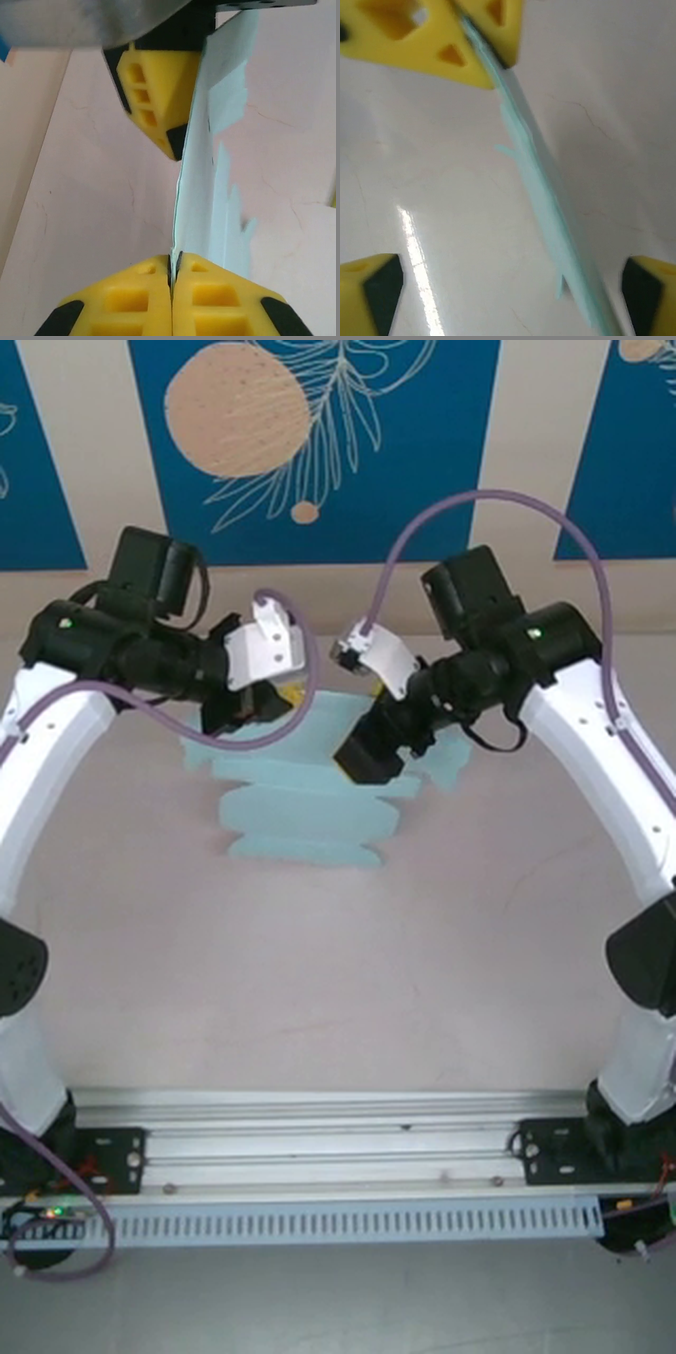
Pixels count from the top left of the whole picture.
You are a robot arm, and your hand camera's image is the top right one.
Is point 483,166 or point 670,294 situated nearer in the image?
point 670,294

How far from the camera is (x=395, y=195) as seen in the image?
417 mm

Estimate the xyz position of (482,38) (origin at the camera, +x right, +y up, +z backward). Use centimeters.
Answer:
(-0.6, 3.0, -6.5)

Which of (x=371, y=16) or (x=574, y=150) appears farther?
(x=574, y=150)

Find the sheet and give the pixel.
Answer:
(542, 196)

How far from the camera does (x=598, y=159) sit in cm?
38.1

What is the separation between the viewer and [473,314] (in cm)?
34.9

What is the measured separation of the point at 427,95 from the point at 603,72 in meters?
0.278

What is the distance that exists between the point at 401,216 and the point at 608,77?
0.364m

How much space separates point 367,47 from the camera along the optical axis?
6.2 cm

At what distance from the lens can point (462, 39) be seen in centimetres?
6.4

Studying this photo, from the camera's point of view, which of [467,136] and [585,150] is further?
[467,136]

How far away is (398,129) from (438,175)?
11.0 cm

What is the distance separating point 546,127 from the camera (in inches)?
16.05

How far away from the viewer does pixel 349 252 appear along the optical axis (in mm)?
403

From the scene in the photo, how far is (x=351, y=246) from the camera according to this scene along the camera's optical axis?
1.331 ft

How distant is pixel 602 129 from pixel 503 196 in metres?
0.166

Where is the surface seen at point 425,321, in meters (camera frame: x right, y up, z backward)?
(-0.105, -0.195, -0.357)
